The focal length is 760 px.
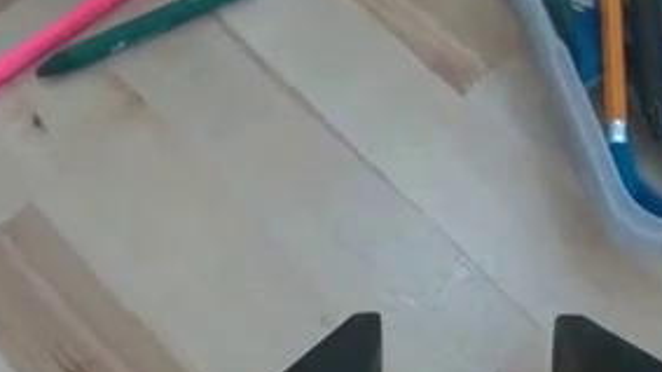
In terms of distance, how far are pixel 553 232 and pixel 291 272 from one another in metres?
0.092

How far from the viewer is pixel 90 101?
0.943 ft

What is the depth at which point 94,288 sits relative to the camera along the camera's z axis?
258 millimetres

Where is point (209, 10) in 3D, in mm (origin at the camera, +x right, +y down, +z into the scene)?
(-46, -68, 302)

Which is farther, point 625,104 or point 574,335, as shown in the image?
point 625,104

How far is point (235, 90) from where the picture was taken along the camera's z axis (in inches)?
11.31

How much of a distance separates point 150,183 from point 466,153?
0.369 feet

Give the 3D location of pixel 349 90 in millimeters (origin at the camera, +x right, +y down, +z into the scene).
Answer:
(8, -36, 286)

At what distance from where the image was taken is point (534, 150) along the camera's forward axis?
0.896ft

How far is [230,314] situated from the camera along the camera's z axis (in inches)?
9.97

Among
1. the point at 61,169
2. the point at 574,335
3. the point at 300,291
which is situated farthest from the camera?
the point at 61,169

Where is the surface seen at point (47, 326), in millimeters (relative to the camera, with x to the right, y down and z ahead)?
(-91, 46, 254)

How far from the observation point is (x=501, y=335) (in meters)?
0.247

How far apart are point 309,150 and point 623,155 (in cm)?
10.9

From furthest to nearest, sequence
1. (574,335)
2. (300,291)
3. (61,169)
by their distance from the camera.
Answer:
(61,169) > (300,291) > (574,335)

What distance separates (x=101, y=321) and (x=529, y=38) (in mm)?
187

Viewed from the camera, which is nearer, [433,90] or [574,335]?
[574,335]

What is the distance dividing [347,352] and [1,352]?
19.7cm

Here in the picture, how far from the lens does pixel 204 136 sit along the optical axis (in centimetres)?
28.0

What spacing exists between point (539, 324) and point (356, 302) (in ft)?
0.201

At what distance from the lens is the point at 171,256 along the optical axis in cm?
26.2

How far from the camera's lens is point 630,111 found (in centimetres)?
26.9
